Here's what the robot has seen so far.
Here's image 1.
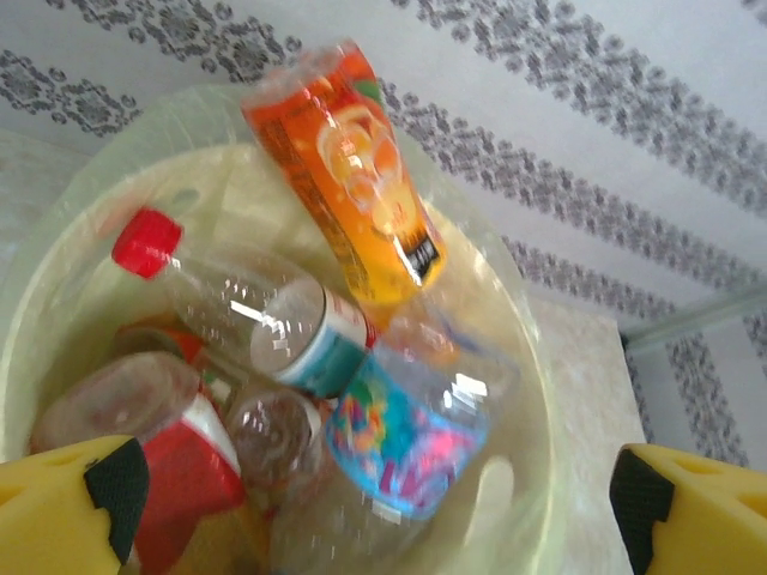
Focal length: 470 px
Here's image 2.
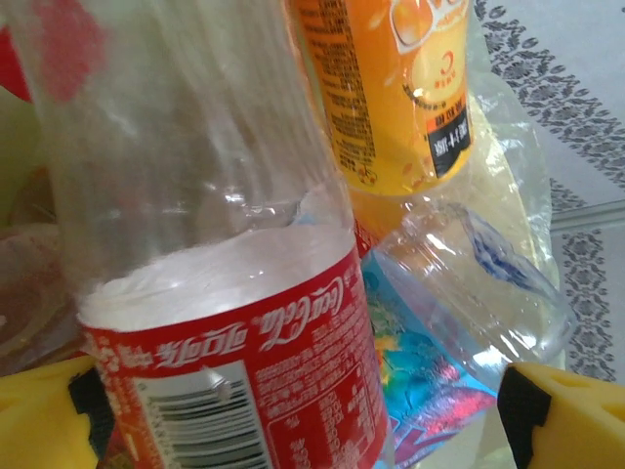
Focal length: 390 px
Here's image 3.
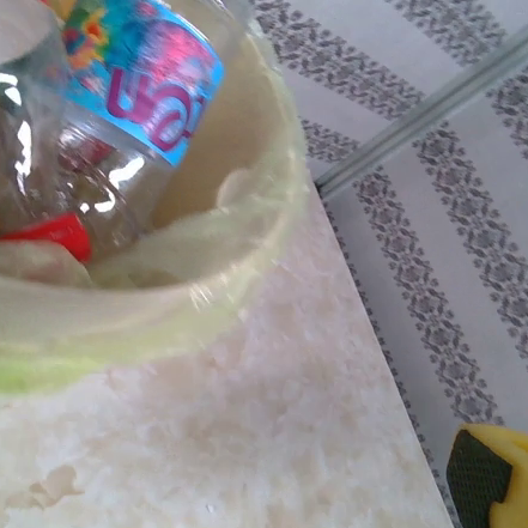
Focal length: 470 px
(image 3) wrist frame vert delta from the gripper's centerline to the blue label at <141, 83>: Up by 2.3 inches
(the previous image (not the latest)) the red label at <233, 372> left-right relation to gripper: Left
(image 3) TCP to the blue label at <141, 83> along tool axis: 4.8 inches
